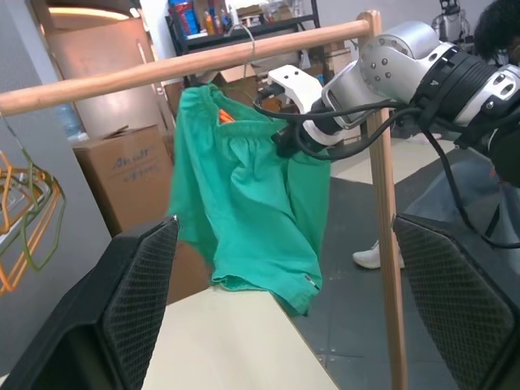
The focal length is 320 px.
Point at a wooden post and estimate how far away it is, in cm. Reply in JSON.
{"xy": [379, 182], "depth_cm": 61.0}
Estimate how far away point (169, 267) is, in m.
0.093
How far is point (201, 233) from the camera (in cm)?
49.8
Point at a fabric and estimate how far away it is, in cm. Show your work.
Location: (249, 206)
Opposite edges: (172, 192), (327, 207)
Size in pixels = √((327 - 172)² + (207 - 192)²) = 156 px
True size ≈ 23.3 cm
Depth = focal length · true size / size in pixels = 320 · 23.3 / 156 = 47.8 cm
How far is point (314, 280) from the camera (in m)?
0.467
